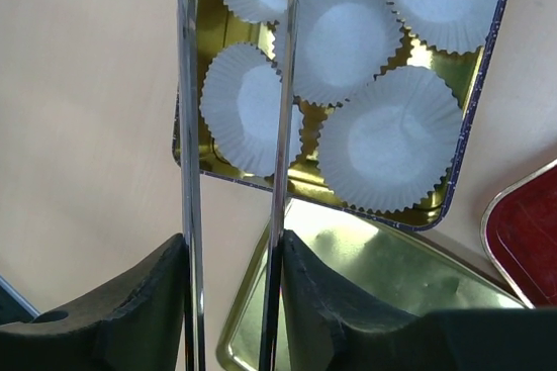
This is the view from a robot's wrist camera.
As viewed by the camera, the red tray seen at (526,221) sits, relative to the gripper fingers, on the right.
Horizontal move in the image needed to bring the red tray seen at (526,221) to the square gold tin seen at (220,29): left.
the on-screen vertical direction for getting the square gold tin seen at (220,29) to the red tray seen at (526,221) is down
